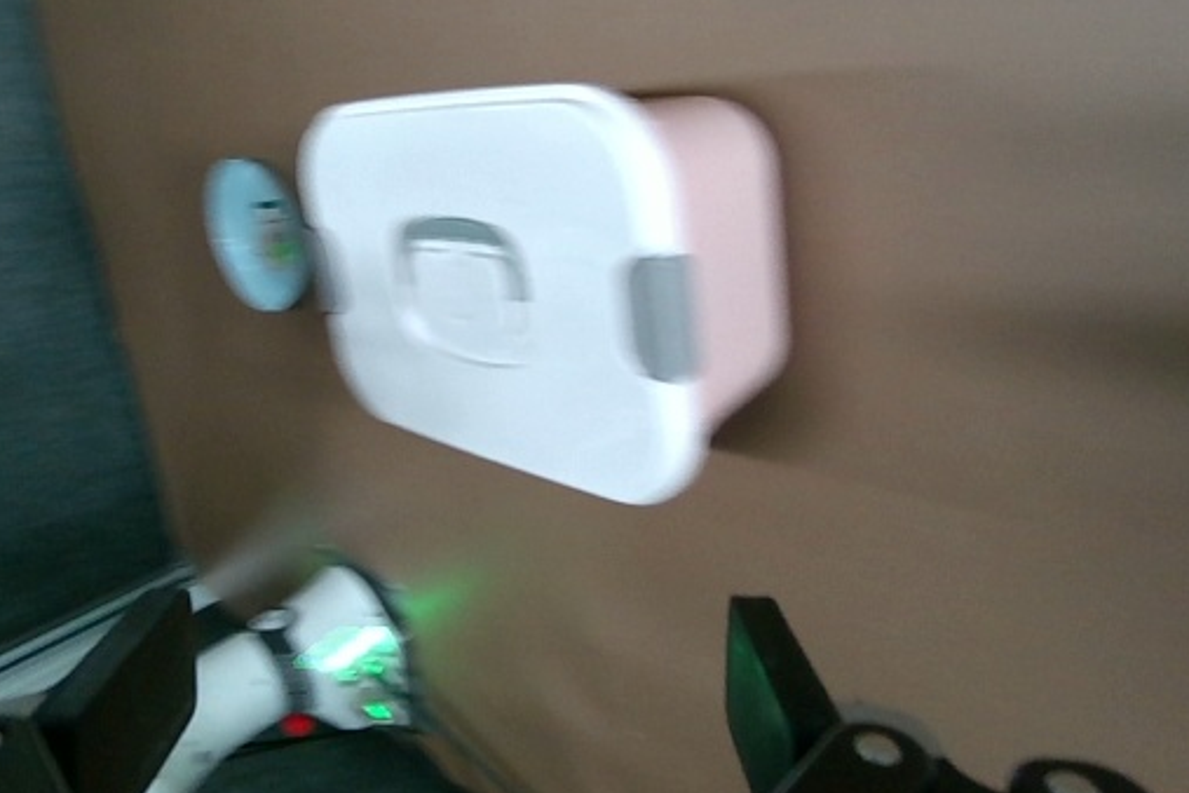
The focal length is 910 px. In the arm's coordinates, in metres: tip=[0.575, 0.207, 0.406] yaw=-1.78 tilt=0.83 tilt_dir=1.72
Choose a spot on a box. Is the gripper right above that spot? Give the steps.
Box: pixel (526, 306)
Going straight down, the gripper lands at: (1109, 180)
Offset right in the image ≈ -0.238 m
Offset up in the image ≈ -0.085 m
Image right, in the arm's axes = (cos(yaw), sin(yaw)) = (cos(-1.78), sin(-1.78)) = (-0.208, -0.978)
Image up, in the arm's axes = (-sin(yaw), cos(yaw)) = (0.978, -0.208)
Move = offset right × image right + offset up × image up = -0.238 × (-0.208, -0.978) + (-0.085) × (0.978, -0.208) = (-0.034, 0.250) m
New position = tip + move = (0.575, 0.207) + (-0.034, 0.250) = (0.541, 0.457) m
Length of the move = √((-0.034)² + 0.250²) = 0.252 m
Lined up (within 0.02 m)? 0.252 ≥ 0.02, so no
